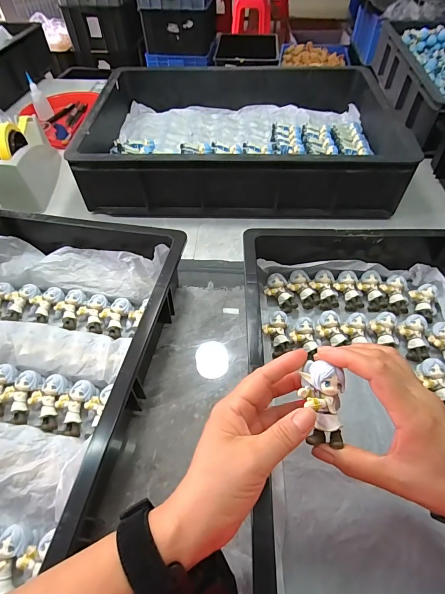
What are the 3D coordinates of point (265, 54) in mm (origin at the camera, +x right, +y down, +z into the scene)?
(251, -1401, 1907)

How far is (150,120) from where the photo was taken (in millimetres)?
768

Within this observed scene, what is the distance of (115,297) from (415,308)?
1.400 ft

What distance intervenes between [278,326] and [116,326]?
21.7cm

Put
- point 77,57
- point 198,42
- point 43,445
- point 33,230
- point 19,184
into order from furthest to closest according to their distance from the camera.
point 77,57 > point 198,42 > point 19,184 > point 33,230 > point 43,445

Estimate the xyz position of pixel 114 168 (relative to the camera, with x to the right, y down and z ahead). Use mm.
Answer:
(-175, -207, 534)

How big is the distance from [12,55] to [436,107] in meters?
1.049

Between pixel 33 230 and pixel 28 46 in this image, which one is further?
pixel 28 46

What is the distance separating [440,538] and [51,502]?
0.370m

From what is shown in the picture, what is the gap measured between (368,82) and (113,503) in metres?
0.855

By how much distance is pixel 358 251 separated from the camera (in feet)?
1.771

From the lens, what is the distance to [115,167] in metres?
0.533

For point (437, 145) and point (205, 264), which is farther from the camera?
point (437, 145)

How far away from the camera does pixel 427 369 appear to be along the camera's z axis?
399mm

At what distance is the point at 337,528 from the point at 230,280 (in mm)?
338

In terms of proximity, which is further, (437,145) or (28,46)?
(28,46)

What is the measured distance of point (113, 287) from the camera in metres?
0.471

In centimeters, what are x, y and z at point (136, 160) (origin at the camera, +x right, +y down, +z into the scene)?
(-13.6, -21.6, 52.4)

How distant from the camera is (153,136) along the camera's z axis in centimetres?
72.7

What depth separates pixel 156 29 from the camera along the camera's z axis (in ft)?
5.930

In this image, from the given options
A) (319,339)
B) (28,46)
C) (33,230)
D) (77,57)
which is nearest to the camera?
(319,339)

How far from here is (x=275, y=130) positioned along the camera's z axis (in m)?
0.706

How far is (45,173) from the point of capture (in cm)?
65.6
